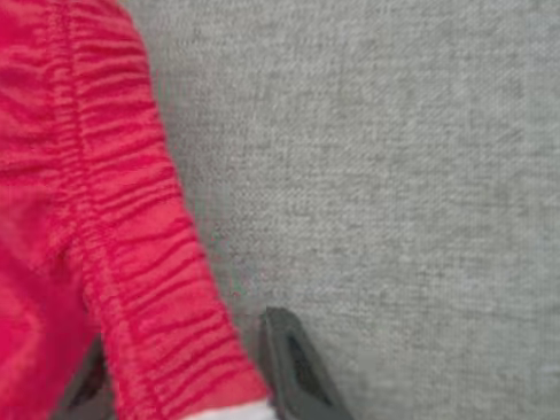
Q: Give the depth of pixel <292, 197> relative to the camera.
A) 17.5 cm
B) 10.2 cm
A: B
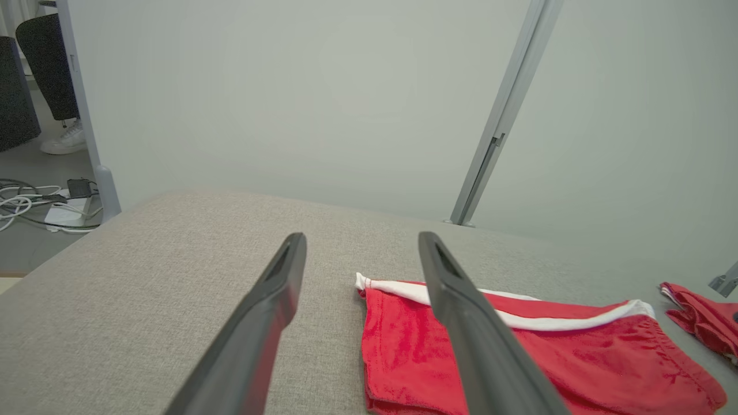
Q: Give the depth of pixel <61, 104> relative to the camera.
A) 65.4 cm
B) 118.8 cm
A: B
